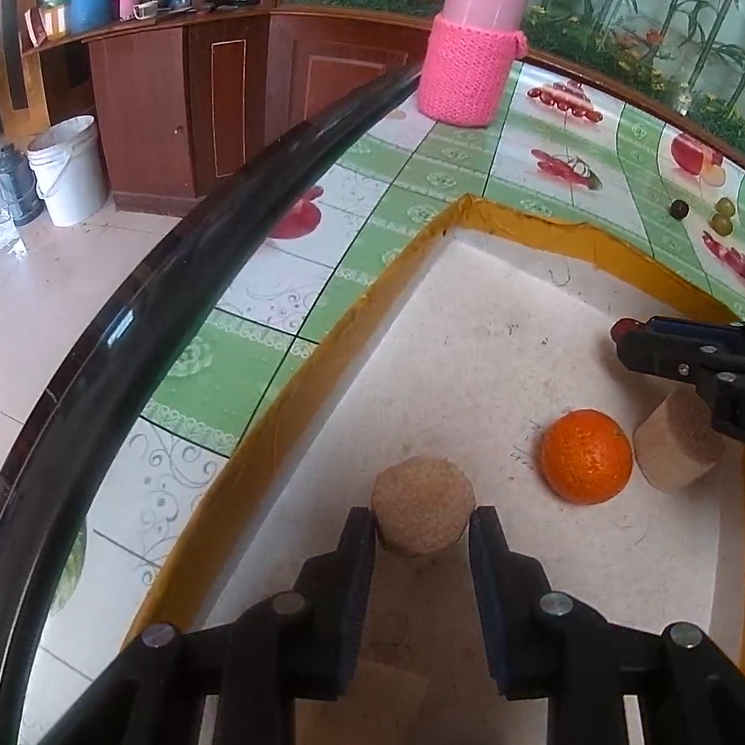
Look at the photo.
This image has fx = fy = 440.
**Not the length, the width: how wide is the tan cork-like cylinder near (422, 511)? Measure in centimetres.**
2.8 cm

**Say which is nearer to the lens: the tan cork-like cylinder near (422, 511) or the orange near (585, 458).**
the tan cork-like cylinder

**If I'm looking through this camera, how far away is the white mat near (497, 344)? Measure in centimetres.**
19.4 cm

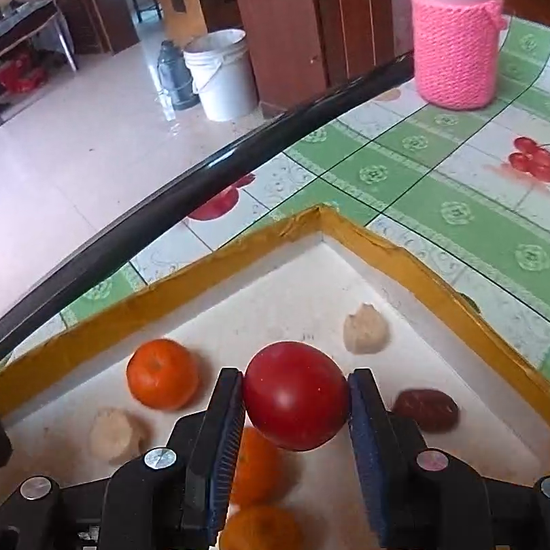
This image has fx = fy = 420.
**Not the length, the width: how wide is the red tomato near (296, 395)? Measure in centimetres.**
3.2 cm

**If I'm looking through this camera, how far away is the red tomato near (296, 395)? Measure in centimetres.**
10.5 cm

